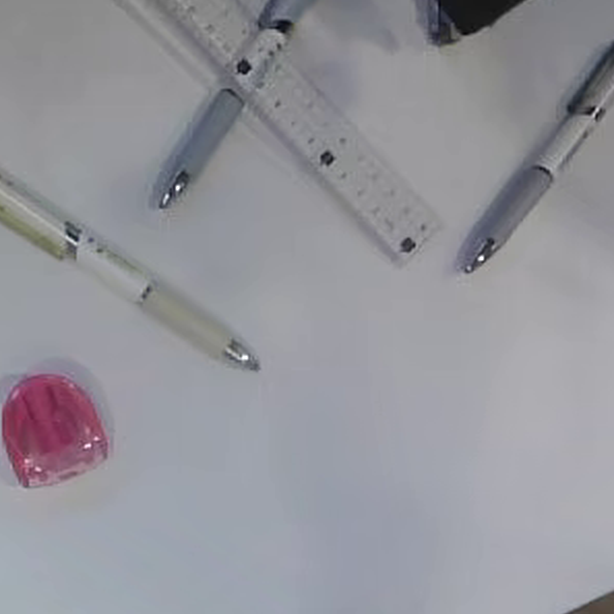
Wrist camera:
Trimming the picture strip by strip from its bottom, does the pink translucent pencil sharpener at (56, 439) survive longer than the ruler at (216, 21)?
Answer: No
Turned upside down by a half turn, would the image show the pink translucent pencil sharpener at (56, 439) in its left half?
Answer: No
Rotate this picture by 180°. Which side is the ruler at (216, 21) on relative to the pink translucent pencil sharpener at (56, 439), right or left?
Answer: Left
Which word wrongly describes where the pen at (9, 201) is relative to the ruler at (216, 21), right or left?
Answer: Right
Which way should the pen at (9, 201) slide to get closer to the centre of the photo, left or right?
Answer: Right
